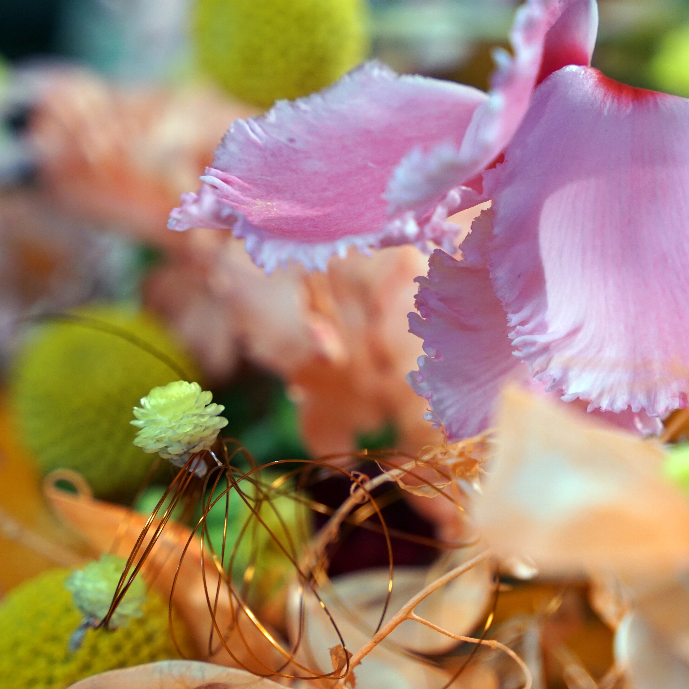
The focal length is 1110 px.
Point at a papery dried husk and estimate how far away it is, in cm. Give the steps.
Location: (167, 579)
Endpoints: (51, 474), (278, 668)
Apparent size = √((278 - 51)² + (668 - 474)²) = 299 px
True size ≈ 4.3 cm
Distance = focal length · true size / apparent size = 1110 · 4.3 / 299 = 16.0 cm
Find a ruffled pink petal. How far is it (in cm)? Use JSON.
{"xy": [648, 244], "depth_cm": 13.2}
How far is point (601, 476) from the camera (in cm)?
10.4
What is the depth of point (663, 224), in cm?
13.3
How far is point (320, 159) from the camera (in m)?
0.138
